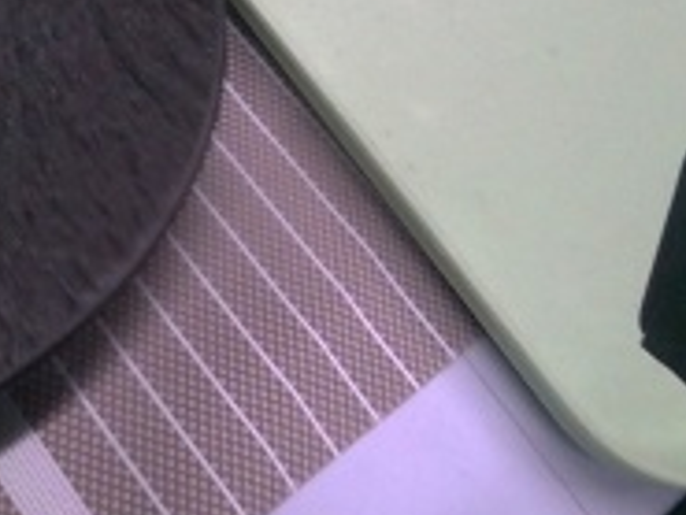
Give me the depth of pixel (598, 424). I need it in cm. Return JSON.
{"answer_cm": 19.9}
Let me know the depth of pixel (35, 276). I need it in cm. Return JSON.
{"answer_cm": 14.9}
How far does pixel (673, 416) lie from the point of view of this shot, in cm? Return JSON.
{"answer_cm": 20.7}
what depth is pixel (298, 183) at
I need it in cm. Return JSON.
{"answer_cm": 20.0}
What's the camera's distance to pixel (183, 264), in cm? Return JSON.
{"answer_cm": 18.1}
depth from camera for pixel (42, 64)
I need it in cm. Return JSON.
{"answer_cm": 17.4}
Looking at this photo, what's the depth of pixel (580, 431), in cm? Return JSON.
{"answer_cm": 18.9}
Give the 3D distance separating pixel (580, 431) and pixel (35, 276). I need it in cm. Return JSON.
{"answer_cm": 12.2}
